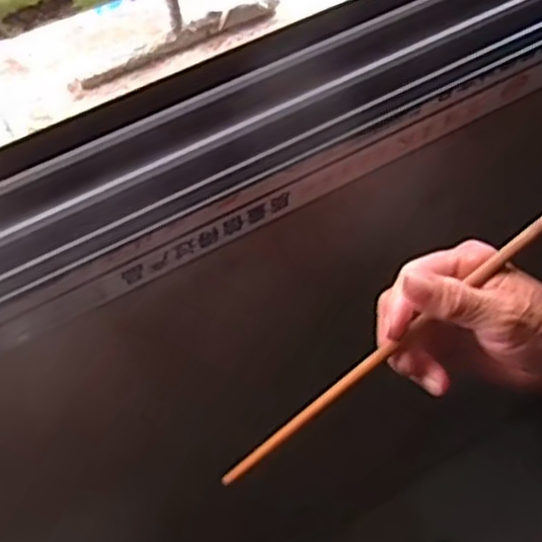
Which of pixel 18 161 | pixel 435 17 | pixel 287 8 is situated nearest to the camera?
pixel 18 161

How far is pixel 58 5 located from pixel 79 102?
0.067m

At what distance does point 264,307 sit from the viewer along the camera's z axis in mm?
1307

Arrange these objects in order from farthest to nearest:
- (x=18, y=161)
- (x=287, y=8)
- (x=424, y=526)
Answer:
(x=287, y=8) → (x=424, y=526) → (x=18, y=161)

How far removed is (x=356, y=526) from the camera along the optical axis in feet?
4.337

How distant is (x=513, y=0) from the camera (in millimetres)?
490

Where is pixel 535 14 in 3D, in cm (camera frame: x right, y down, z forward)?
(16.8, -16.3, 48.8)

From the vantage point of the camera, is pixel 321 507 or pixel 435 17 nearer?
pixel 435 17

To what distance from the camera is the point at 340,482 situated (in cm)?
132.3

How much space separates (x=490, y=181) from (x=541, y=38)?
0.622 metres

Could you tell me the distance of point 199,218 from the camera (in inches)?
16.17

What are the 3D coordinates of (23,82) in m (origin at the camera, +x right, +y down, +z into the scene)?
(-0.157, -0.120, 0.486)

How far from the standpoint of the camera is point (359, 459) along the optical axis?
1.318 meters

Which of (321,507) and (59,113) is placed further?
(321,507)

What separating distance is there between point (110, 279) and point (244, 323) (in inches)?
35.61

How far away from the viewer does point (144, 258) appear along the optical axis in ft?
1.344

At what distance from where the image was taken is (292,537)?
132.8 centimetres

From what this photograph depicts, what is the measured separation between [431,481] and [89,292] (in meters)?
1.028

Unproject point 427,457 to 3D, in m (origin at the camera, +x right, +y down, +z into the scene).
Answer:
(0.268, 0.318, 1.295)

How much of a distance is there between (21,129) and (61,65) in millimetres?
61

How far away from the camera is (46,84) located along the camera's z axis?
1.584ft

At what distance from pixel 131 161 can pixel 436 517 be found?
1.053m

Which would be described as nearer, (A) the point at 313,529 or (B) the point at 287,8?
(A) the point at 313,529
